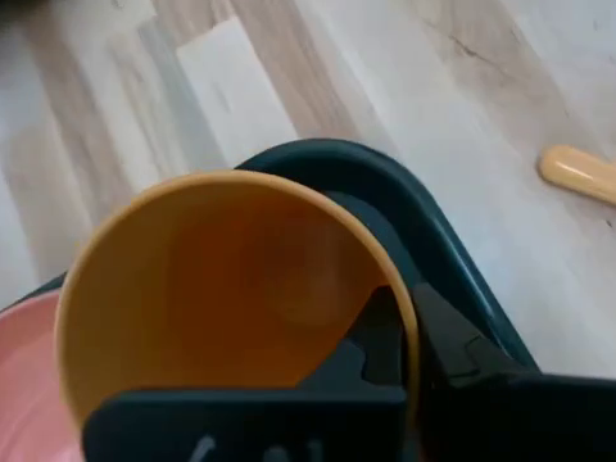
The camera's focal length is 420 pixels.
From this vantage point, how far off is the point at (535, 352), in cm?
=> Around 18.2 cm.
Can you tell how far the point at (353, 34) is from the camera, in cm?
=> Around 23.3 cm.
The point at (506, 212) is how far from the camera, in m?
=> Around 0.196 m.
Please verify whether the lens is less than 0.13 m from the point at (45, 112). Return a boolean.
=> False
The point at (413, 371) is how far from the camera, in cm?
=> Around 7.5 cm.
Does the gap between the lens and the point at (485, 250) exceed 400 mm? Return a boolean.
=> False
